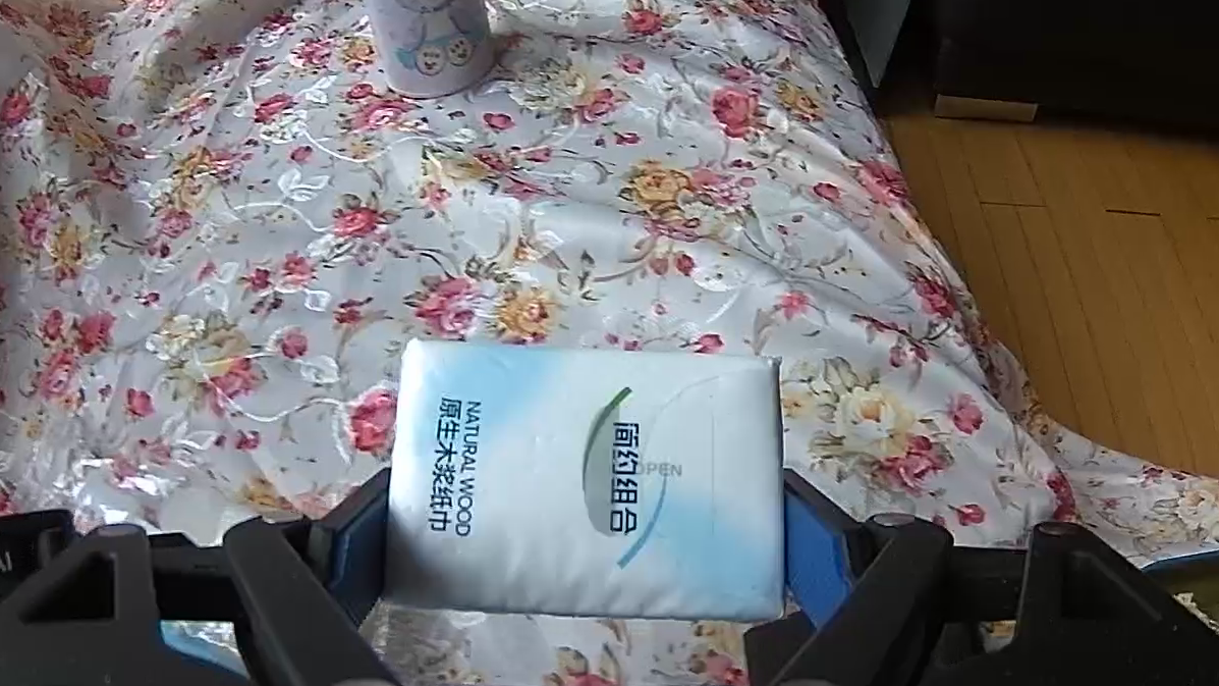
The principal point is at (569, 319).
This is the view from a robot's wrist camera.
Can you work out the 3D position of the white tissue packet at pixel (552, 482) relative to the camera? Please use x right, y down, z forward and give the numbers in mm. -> (-6, 30, 123)
